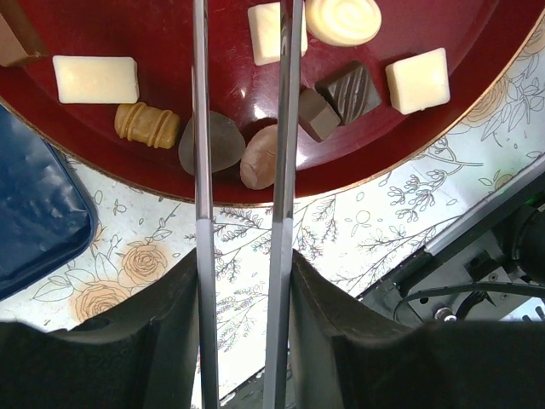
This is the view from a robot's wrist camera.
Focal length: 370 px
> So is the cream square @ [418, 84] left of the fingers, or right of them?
For the cream square @ [418, 84], it's right.
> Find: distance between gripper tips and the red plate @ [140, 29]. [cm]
About 12.3 cm from the red plate @ [140, 29].
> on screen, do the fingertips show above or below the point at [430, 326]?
The fingertips appear above the point at [430, 326] in the picture.
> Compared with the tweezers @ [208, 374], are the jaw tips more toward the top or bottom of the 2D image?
The jaw tips are nearer the top of the 2D image than the tweezers @ [208, 374].
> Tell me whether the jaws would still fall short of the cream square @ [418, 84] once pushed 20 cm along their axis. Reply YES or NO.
NO.
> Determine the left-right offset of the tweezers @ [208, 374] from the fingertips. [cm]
I'd say 1.2 cm to the left.
